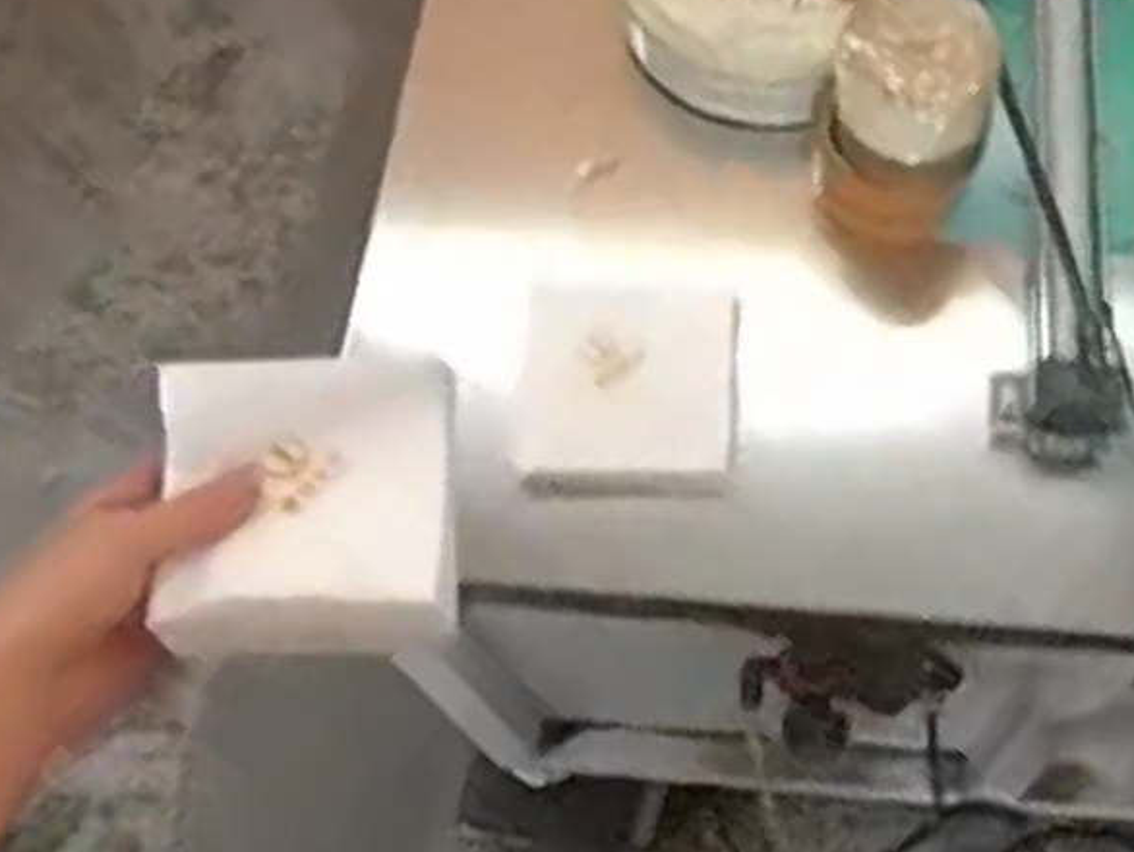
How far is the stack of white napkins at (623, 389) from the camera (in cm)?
75.7
